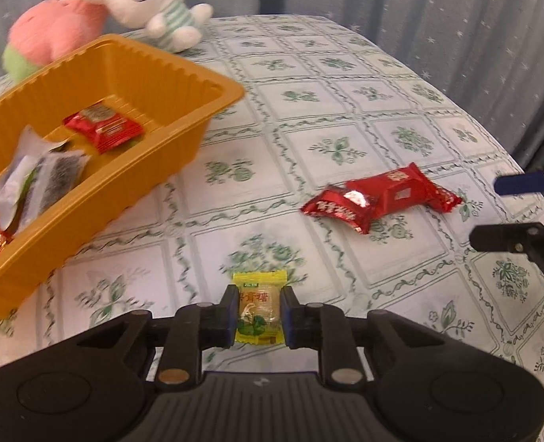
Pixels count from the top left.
In this image, the depth of pixel (206, 238) is roughly 20 centimeters.
Going straight from pixel (63, 48) to pixel (418, 271) covers 40 centimeters.
From the camera's viewpoint, the closer of pixel (251, 57) and pixel (63, 48) is pixel (63, 48).
From the lens, pixel (132, 104) is about 26 centimeters away.
Seen from the camera, of pixel (77, 61) and pixel (418, 271) the further one is pixel (77, 61).
Pixel (208, 230) sits 20 centimeters from the camera.
